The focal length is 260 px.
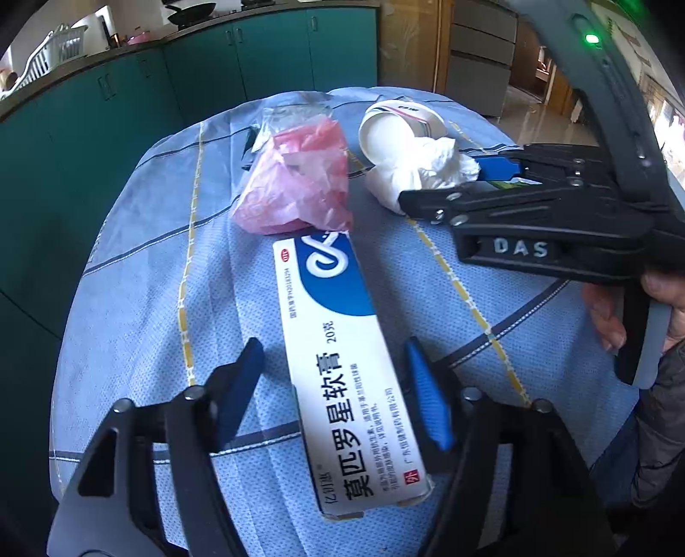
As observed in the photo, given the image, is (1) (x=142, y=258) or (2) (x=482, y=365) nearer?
(2) (x=482, y=365)

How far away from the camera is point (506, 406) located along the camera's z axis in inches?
2.59

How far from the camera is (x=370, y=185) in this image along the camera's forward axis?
17.8 centimetres

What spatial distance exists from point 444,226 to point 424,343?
0.088 metres

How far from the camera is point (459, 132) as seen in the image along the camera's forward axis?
264 mm

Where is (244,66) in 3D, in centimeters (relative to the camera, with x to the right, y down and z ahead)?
(-50.4, -121.5, 110.6)

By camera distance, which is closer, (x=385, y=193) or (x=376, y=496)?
(x=376, y=496)

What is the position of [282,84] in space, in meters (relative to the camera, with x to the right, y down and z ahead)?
(-0.300, -1.161, 1.275)

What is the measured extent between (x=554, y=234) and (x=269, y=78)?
1.700 metres

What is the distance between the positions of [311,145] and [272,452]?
15.4 cm

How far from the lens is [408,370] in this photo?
0.371ft

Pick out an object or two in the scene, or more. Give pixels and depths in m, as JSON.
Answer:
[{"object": "ointment box", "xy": [342, 360], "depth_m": 0.100}]

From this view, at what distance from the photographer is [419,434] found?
9.8 cm

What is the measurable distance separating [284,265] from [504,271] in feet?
0.451

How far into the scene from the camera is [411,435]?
0.080 metres

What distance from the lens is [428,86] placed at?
0.954 meters

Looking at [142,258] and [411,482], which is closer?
[411,482]

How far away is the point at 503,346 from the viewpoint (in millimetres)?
117
